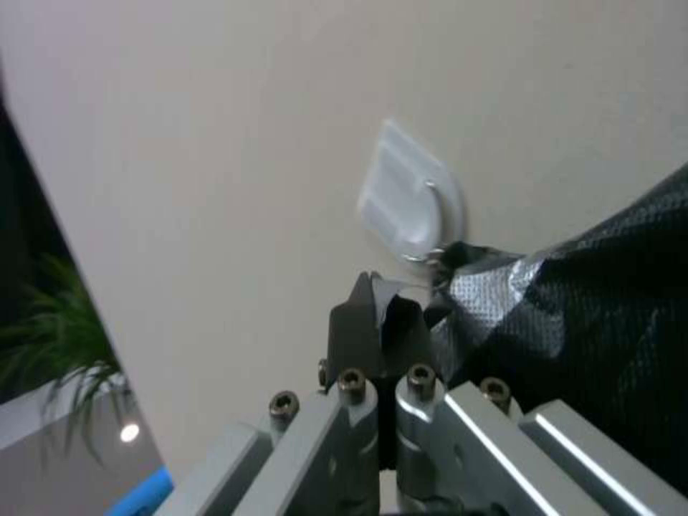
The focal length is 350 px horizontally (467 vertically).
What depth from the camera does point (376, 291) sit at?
125mm

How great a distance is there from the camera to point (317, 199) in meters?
0.194

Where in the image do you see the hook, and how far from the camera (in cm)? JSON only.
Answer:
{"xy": [408, 194], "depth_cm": 14.9}

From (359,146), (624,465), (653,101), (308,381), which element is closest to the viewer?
(624,465)

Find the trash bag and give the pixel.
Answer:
(516, 315)

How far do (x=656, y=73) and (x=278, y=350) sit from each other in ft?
0.749

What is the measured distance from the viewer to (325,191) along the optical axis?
7.39 inches

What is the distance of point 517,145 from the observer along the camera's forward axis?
0.119 m

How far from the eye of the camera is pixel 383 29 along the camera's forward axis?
0.470 feet

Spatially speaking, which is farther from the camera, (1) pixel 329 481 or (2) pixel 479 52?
(2) pixel 479 52

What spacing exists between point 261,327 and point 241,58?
5.66 inches

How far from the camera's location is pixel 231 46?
229 mm

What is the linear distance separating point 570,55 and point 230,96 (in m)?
0.205

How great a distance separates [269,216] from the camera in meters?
0.232

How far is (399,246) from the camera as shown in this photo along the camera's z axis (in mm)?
156

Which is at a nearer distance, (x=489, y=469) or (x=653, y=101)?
(x=489, y=469)

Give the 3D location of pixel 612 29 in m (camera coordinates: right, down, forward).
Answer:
(0.075, -0.049, 0.097)

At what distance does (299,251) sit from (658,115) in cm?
16.7

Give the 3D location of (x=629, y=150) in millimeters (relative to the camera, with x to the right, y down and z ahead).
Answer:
(83, -24, 100)
